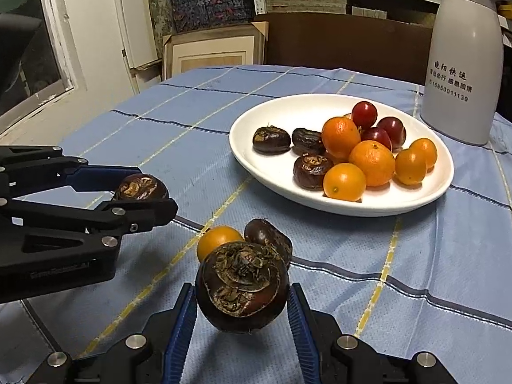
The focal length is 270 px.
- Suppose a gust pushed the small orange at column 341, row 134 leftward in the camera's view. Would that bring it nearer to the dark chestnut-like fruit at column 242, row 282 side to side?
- Yes.
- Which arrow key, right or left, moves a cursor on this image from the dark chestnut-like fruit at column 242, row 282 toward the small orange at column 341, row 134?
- Right.
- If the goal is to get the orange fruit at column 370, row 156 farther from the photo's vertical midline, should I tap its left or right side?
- Left.
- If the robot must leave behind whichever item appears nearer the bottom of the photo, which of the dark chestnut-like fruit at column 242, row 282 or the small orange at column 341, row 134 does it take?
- The small orange.
